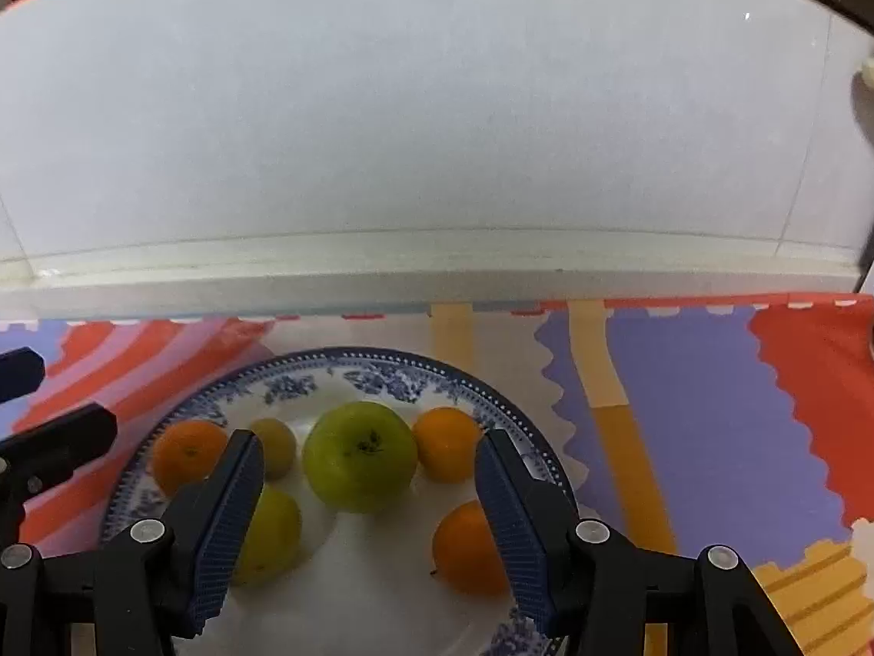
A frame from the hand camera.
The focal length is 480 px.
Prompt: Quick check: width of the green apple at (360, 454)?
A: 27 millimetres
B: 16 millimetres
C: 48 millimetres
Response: C: 48 millimetres

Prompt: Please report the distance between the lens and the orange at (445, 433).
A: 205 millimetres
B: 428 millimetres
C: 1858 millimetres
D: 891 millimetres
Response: A: 205 millimetres

